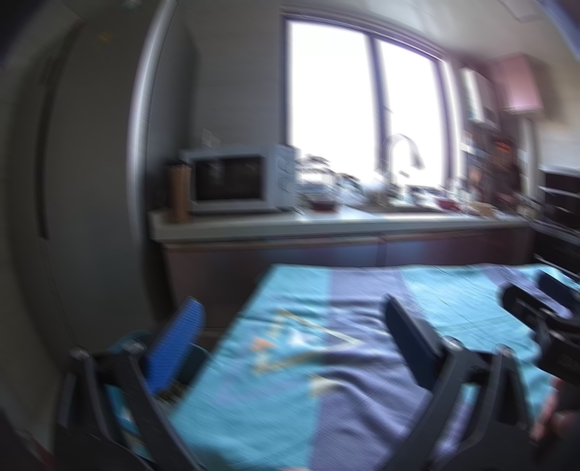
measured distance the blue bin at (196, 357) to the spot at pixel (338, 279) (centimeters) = 32.3
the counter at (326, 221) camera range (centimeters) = 68.1
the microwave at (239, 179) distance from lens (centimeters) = 79.5
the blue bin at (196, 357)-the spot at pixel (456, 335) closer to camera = spot at pixel (456, 335)
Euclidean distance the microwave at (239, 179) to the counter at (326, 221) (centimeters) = 36.0
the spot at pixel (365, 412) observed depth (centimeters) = 15.6
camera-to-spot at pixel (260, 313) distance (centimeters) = 33.7
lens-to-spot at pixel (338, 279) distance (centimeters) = 46.4
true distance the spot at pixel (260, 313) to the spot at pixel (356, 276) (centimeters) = 24.1
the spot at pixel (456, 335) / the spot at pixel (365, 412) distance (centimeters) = 19.8
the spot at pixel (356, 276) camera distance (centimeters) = 47.6
